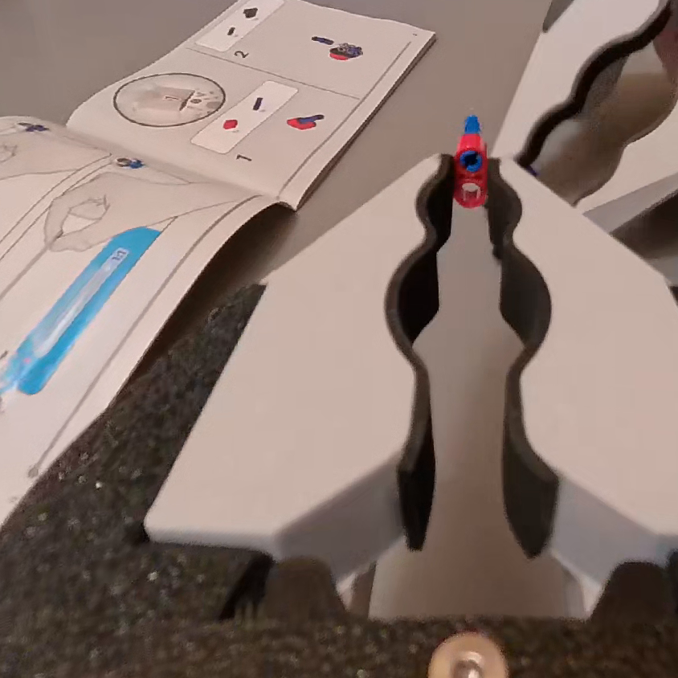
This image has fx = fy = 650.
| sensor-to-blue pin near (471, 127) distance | 0.142 m |
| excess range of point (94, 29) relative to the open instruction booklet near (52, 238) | 0.104 m |
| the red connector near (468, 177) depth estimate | 0.137 m |
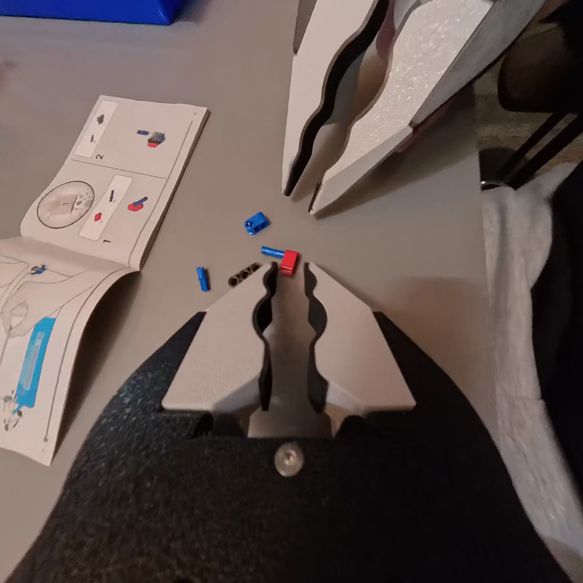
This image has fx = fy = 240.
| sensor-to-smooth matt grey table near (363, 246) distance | 0.154 m |
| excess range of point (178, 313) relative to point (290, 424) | 0.023 m |
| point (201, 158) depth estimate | 0.185 m |
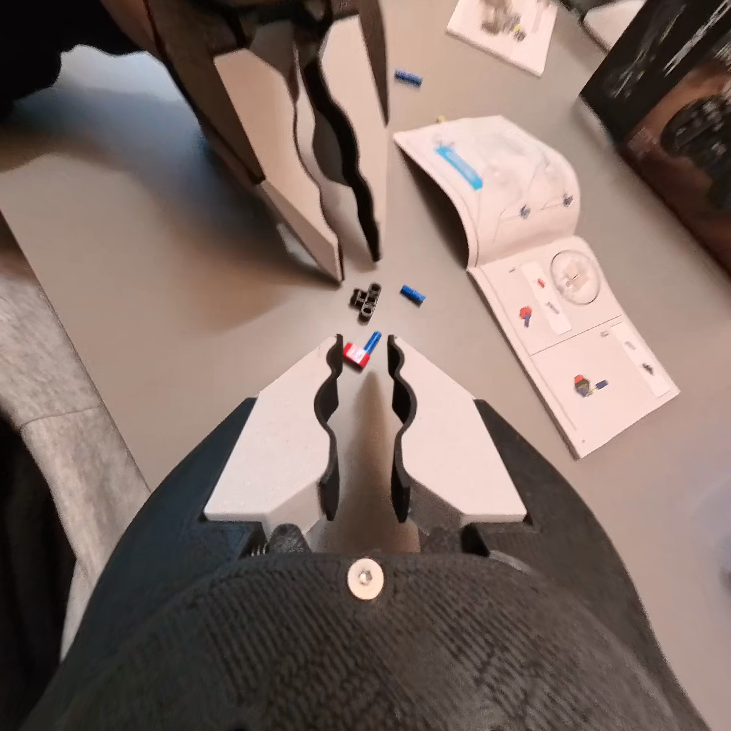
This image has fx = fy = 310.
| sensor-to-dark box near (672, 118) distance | 0.253 m |
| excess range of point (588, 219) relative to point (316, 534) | 0.110 m |
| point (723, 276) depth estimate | 0.266 m |
